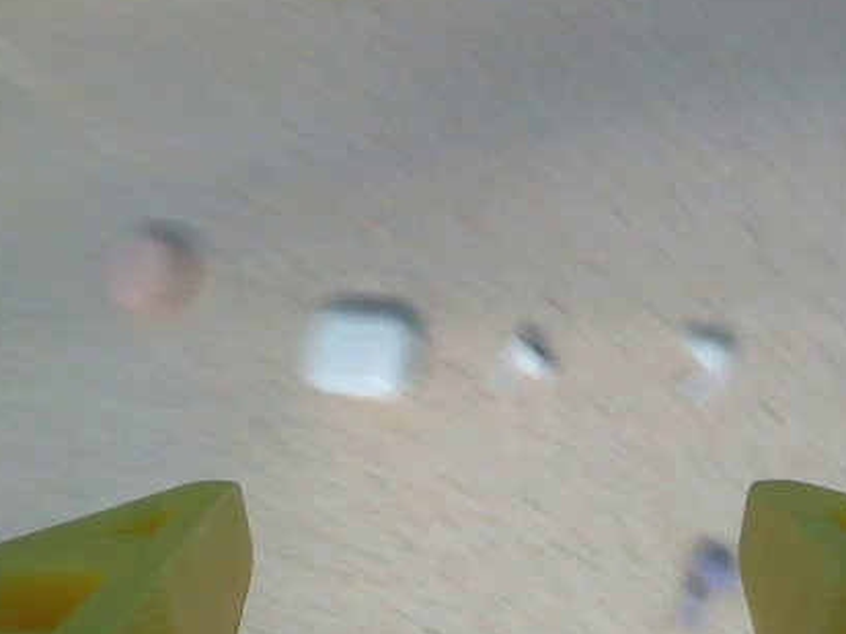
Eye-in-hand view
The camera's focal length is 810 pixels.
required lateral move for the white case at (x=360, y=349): Left
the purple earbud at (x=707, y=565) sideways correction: Right 0.093 m
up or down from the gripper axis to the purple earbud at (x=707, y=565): Down
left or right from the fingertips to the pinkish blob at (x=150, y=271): Left
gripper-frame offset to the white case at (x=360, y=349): Left 0.063 m, down 0.162 m, forward 0.264 m
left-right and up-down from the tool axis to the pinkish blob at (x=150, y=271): Left 0.195 m, down 0.160 m
